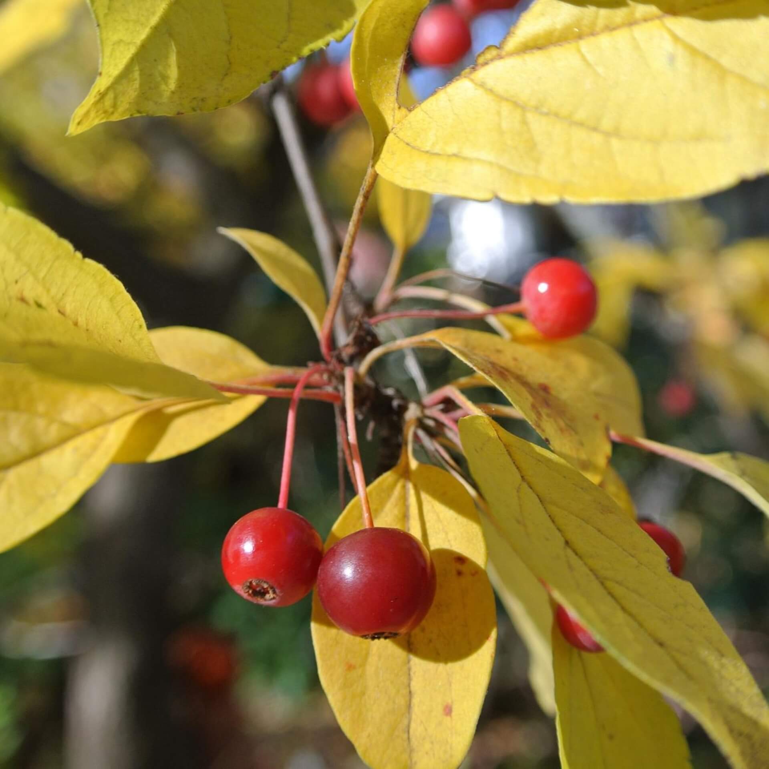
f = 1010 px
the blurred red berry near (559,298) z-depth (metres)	0.117
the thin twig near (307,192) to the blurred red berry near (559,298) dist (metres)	0.048
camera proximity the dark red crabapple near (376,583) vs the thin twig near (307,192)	dark red crabapple
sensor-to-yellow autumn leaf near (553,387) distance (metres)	0.105
